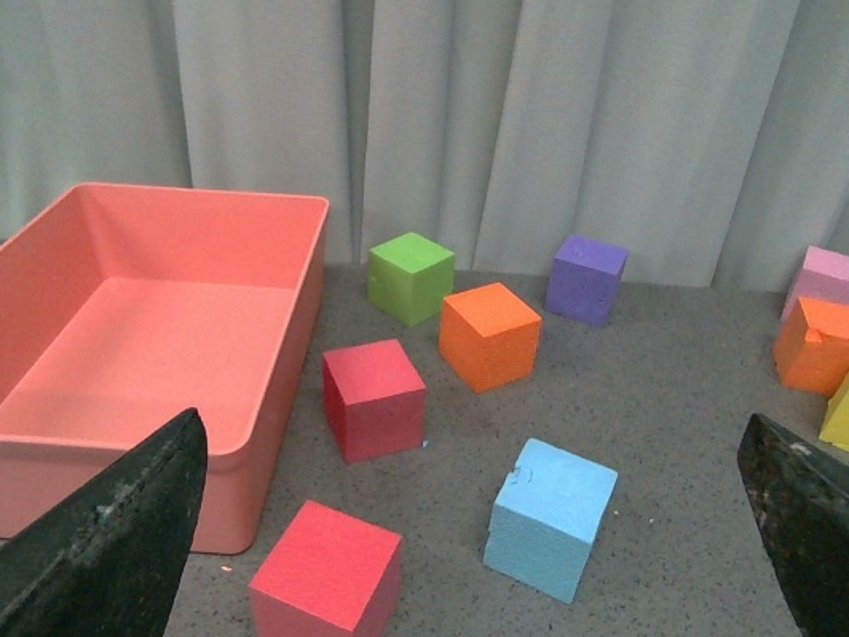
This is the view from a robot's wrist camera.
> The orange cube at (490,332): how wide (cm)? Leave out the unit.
9.2
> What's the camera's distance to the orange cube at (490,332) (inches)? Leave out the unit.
19.9
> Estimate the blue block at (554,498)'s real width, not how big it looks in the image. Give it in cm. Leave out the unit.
5.7
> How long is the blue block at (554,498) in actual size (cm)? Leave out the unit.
8.2
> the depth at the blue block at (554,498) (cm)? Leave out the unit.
36.9
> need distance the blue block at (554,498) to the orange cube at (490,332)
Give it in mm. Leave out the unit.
167
